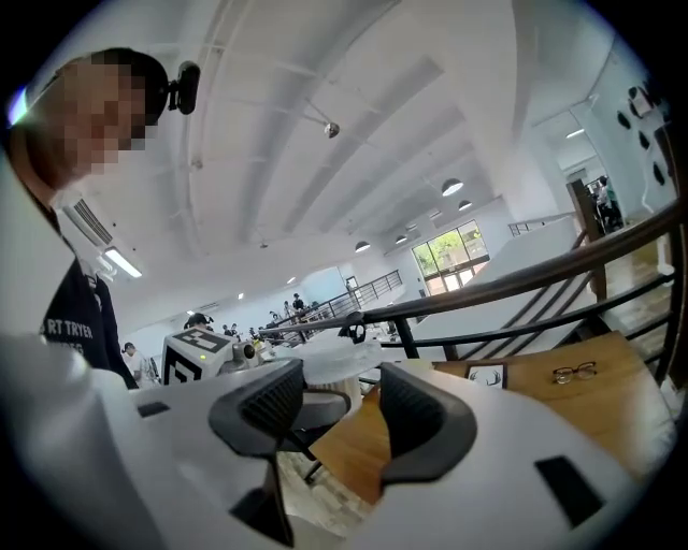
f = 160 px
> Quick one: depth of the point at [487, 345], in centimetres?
Approximately 148.9 centimetres
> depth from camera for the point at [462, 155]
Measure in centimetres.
Approximately 334.0 centimetres
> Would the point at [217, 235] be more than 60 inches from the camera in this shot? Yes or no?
Yes
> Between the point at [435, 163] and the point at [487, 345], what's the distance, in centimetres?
Approximately 465.2 centimetres
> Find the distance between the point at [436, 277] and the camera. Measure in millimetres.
Approximately 5954 millimetres
